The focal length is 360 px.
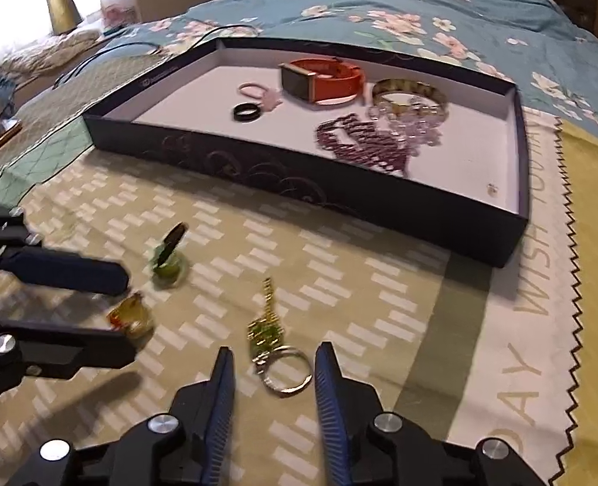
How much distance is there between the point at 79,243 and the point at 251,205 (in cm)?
10.1

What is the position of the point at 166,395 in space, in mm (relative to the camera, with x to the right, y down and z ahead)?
(-49, 56, 118)

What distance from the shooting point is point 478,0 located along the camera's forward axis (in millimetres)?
1180

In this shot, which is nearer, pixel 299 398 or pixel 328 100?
pixel 299 398

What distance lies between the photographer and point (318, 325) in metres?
0.137

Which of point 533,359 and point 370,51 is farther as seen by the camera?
point 370,51

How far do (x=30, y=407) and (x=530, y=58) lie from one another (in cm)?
108.3

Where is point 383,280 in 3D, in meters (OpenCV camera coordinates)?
(0.036, 0.016, 0.151)

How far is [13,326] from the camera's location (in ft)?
0.293

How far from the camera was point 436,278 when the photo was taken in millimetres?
150

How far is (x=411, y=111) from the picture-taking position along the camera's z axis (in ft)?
0.764

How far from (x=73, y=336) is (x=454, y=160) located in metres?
0.222

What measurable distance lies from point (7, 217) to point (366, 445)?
0.177m

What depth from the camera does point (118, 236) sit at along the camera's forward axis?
0.177m

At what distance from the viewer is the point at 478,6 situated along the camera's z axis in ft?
3.667

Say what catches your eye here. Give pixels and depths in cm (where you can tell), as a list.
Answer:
- gold keyring charm (273, 343)
- dark box lid (318, 173): 16.8 cm
- green pendant (168, 267): 15.4 cm
- yellow pendant (130, 314): 13.4 cm

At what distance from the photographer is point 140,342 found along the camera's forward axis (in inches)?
5.28

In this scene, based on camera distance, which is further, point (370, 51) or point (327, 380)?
point (370, 51)
